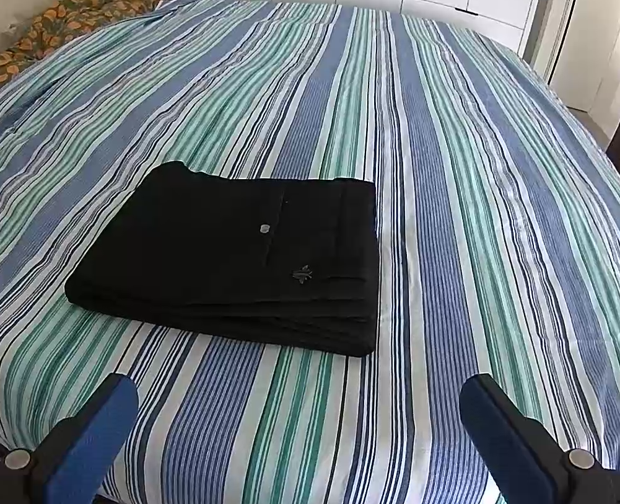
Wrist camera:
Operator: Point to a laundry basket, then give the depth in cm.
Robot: I don't see the laundry basket anywhere in the frame.
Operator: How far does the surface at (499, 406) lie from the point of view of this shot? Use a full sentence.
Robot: The camera is separated from the surface at (499, 406) by 8.6 cm.
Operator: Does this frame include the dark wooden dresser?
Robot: No.
